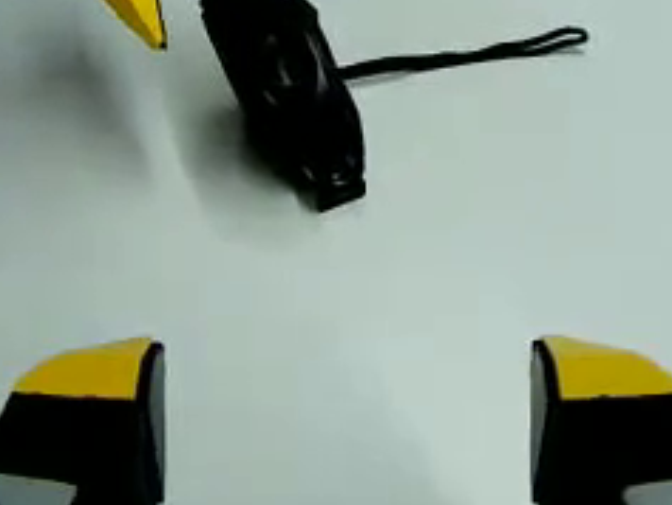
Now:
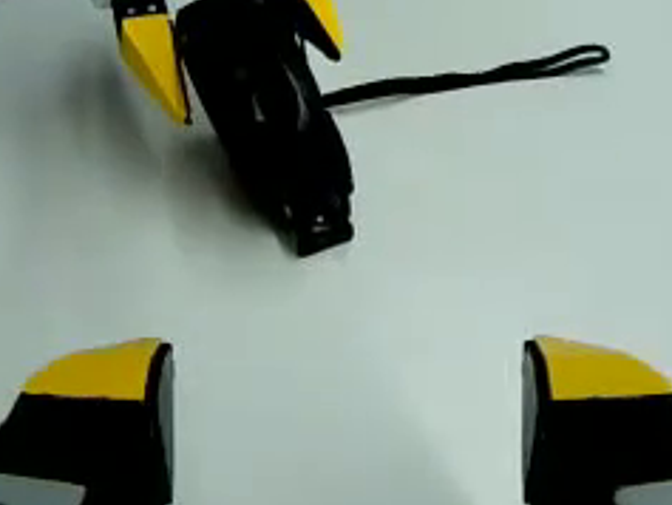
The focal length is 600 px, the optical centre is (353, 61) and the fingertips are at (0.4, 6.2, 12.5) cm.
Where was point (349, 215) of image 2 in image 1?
[362, 174]
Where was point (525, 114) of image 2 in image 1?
[512, 94]
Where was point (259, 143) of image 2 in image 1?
[280, 107]
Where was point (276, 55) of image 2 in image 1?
[298, 25]
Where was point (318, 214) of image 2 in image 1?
[335, 172]
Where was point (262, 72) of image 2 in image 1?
[286, 40]
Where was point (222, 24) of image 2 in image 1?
out of view
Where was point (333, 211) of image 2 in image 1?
[348, 169]
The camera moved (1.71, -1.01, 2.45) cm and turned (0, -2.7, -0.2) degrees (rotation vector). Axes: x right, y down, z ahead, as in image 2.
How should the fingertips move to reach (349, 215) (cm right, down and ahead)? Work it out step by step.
Same point in image 1: (362, 174)
Lens distortion: small
With the camera's turn undone = (362, 174) rotated by (0, 2.7, 0.2) degrees = (390, 174)
Disparity in x = 390 − 349 = 41 px
Pixels from centre = 390 − 353 = 37 px
Depth = (focal length × move right − pixels from centre × move ahead) ÷ disparity = (600 × 1.71 − 37 × 2.45) ÷ 41 = (1026 − 90.65) ÷ 41 = 935.35 ÷ 41 = 22.8 cm
Right of the camera = (x − centre x) × depth ÷ focal length = (349 − 353) × 22.8 ÷ 600 = -0.2 cm
Down from the camera = (y − centre y) × depth ÷ focal length = (215 − 61) × 22.8 ÷ 600 = 5.9 cm
Offset = (right, down, depth) − fingertips = (-0.2, 5.9, 22.8) − (0.4, 6.2, 12.5) = (-0.6, -0.3, 10.3) cm
Between the fingers? no
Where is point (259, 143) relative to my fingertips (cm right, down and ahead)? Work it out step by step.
Same point in image 1: (280, 107)
Lens distortion: small
With the camera's turn undone = (280, 107) rotated by (0, 2.7, 0.2) degrees = (308, 107)
Disparity in x = 308 − 259 = 49 px
Pixels from centre = 308 − 353 = -45 px
Depth = (focal length × move right − pixels from centre × move ahead) ÷ disparity = (600 × 1.71 − (-45) × 2.45) ÷ 49 = (1026 − (-110.25)) ÷ 49 = 1136.25 ÷ 49 = 23.2 cm
Right of the camera = (x − centre x) × depth ÷ focal length = (259 − 353) × 23.2 ÷ 600 = -3.6 cm
Down from the camera = (y − centre y) × depth ÷ focal length = (143 − 61) × 23.2 ÷ 600 = 3.2 cm
Offset = (right, down, depth) − fingertips = (-3.6, 3.2, 23.2) − (0.4, 6.2, 12.5) = (-4.0, -3.0, 10.7) cm
Between the fingers? no
